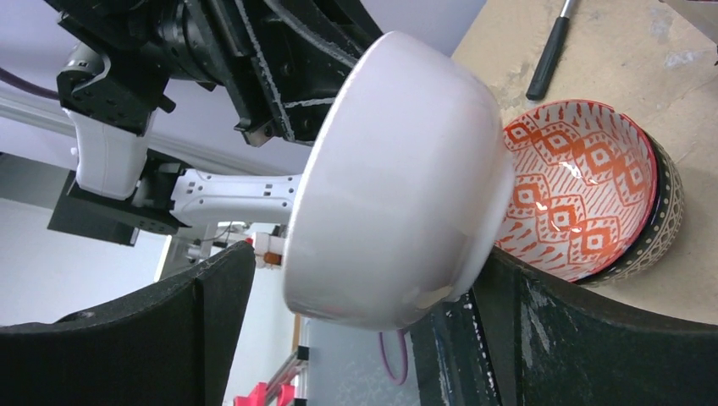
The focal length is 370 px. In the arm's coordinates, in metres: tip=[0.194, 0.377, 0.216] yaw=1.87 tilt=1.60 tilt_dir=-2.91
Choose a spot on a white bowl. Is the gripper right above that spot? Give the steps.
White bowl: at (405, 189)
Spot straight below the gripper: (672, 334)
Gap right in the picture: about 0.054 m, after correcting for the viewing angle (in raw pixels, the point is left of the landing spot)
Gap up in the picture: about -0.024 m, after correcting for the viewing angle (in raw pixels, the point is above the landing spot)
Picture right, in the arm's axes = (cos(yaw), sin(yaw)) = (cos(1.87), sin(1.87)) = (-0.295, 0.956)
Picture up, in the arm's axes = (-sin(yaw), cos(yaw)) = (-0.956, -0.295)
Move = gap right * picture right + gap up * picture up = 0.054 * (-0.295, 0.956) + (-0.024) * (-0.956, -0.295) = (0.007, 0.059) m
Goal = tip + move = (0.194, 0.377) + (0.007, 0.059) = (0.201, 0.436) m
Length of the move = sqrt(0.007^2 + 0.059^2) = 0.059 m
Lined up (within 0.02 m)? 0.059 >= 0.02, so no
